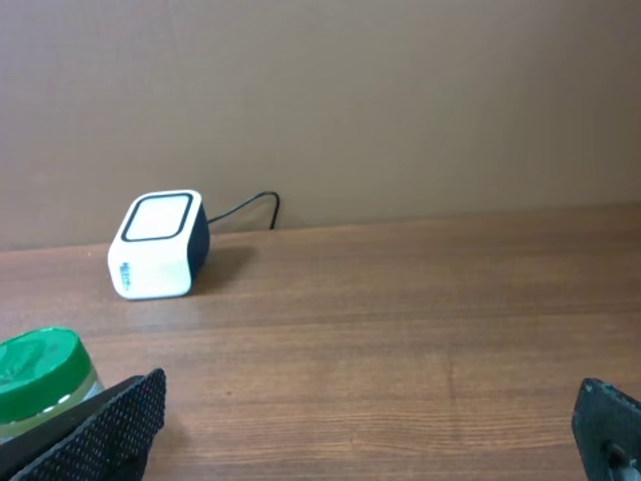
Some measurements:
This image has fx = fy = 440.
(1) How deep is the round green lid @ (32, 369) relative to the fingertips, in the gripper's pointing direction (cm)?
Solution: 13.4 centimeters
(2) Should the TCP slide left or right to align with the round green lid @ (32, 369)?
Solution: Left
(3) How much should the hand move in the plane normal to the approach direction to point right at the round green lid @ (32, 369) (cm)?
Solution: 20.7 centimeters to the left, 11.2 centimeters down
